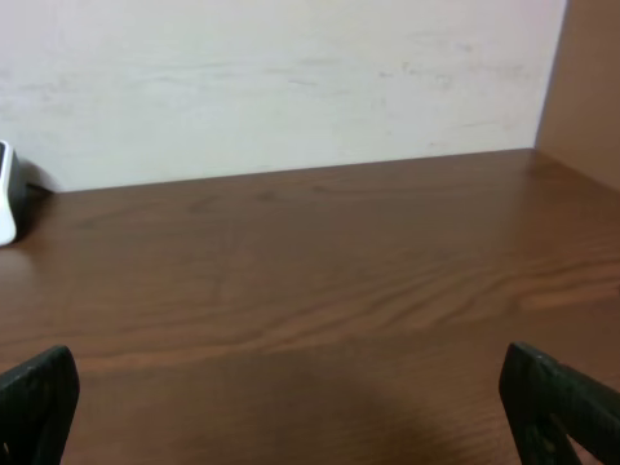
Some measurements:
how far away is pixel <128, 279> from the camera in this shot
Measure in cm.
It's 39.0 cm away.
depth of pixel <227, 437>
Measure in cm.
Approximately 25.4 cm.
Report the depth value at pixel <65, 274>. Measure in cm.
Roughly 39.6 cm.
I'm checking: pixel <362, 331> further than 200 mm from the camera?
yes
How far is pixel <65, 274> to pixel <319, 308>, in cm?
Estimated: 25.2 cm.
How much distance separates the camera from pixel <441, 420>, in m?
I'd estimate 0.266 m.
